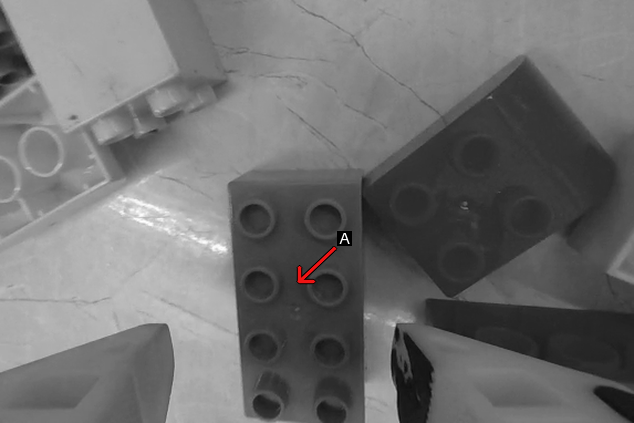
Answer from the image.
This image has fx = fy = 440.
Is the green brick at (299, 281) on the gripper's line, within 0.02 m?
yep
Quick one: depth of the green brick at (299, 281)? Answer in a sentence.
The z-distance from the camera to the green brick at (299, 281) is 0.101 m.
